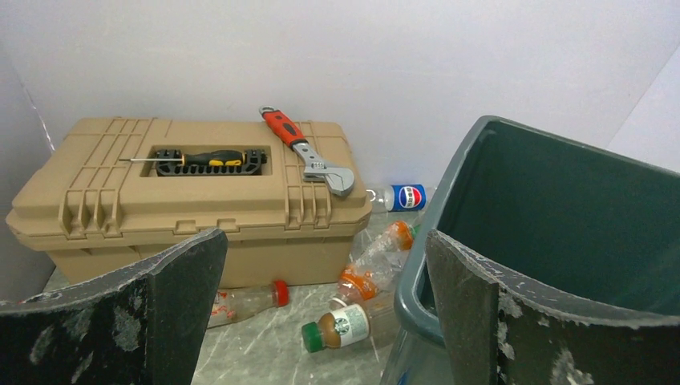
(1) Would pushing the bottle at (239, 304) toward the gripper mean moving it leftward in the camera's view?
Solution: no
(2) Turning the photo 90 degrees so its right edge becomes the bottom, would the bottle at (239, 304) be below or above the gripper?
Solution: above
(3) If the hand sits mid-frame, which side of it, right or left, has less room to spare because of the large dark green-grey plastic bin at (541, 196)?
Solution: right
